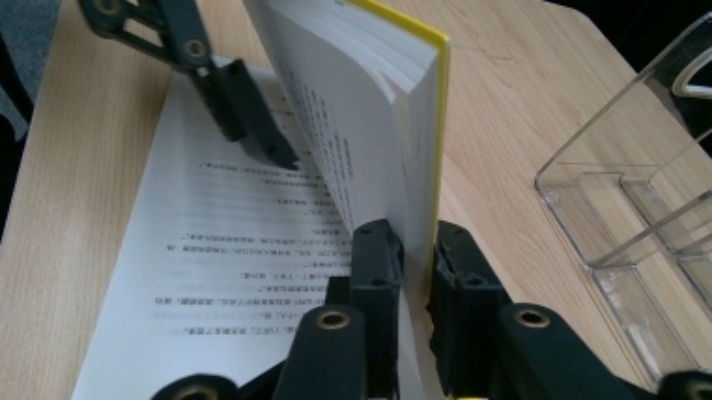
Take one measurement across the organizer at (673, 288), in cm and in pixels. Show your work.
Physical size ≈ 18.5 cm
Opposite edges: (653, 62), (653, 378)
Size in the image = 378 - 62 = 316 px
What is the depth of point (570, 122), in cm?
38.4
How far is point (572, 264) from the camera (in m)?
0.275
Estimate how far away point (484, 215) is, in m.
0.273
